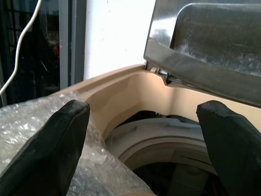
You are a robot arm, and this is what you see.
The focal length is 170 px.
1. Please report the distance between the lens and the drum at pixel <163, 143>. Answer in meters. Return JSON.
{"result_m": 0.380}
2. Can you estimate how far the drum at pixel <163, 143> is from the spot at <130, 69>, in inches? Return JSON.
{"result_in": 7.2}
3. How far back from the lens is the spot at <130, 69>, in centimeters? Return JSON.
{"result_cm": 37.1}
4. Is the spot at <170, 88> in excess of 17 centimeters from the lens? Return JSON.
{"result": true}
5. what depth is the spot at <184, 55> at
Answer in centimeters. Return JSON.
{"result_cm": 35.8}
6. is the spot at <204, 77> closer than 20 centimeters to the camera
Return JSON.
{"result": false}
